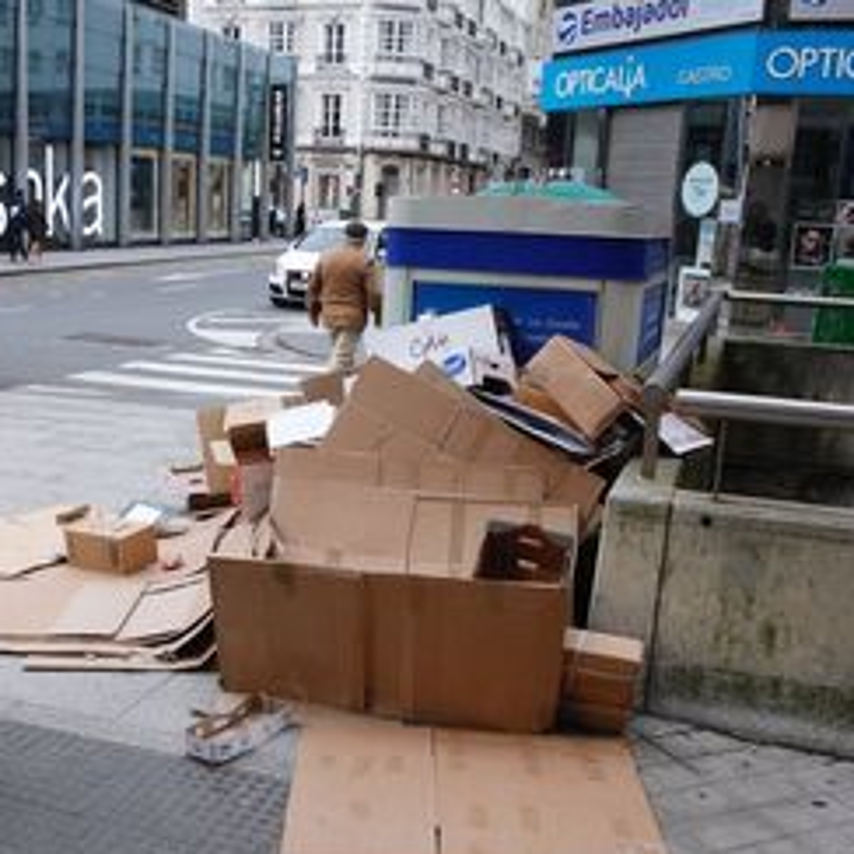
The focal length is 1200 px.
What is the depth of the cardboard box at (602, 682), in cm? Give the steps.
Opposite edges: (604, 632), (604, 734)
Actual size ~ 36.3 cm
Apparent size = 734 - 632 = 102 px
Distance from the camera = focal length * actual size / apparent size = 1200 * 36.3 / 102 = 427.1 cm
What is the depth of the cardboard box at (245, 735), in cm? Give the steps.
Opposite edges: (184, 755), (287, 703)
Actual size ~ 40.8 cm
Apparent size = sqrt((287 - 184)**2 + (755 - 703)**2) = 115 px
Distance from the camera = focal length * actual size / apparent size = 1200 * 40.8 / 115 = 425.7 cm
